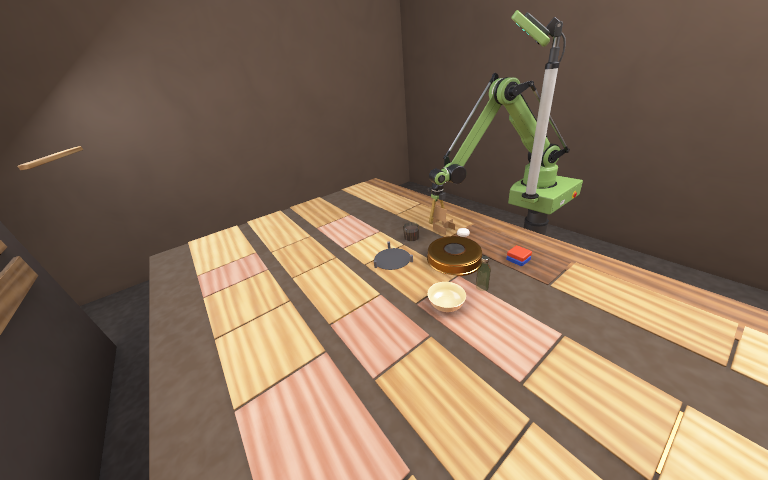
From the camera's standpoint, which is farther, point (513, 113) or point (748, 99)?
point (748, 99)

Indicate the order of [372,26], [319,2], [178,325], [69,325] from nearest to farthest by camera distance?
[178,325], [69,325], [319,2], [372,26]

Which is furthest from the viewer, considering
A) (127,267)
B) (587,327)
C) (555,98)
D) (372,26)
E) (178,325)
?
(372,26)

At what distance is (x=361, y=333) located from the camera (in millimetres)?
1027

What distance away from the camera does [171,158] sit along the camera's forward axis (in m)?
2.587

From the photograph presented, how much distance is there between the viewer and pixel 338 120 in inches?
135.53

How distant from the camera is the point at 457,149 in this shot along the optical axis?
11.625 ft

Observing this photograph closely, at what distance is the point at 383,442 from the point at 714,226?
2.802 m

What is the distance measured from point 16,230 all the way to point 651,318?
13.249 ft

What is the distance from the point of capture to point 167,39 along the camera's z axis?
7.526ft

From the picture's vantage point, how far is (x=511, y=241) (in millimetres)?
1444

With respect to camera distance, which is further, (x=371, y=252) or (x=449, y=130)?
(x=449, y=130)

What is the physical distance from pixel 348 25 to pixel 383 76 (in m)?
0.690

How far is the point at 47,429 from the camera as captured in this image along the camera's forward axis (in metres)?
1.211

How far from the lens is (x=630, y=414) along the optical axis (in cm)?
71.4

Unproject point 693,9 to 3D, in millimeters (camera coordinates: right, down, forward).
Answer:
(1931, -1438, 1712)

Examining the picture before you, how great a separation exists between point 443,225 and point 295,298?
0.938m

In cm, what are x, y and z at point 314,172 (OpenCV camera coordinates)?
(-88.6, -86.0, 349.7)

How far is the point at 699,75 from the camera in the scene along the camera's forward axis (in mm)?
1792

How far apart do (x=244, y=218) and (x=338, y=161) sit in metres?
1.368

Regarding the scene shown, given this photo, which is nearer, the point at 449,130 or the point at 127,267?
the point at 127,267

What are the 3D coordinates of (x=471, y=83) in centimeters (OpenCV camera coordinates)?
(97.2, -173.9, 304.9)

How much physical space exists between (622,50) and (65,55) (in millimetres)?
4094
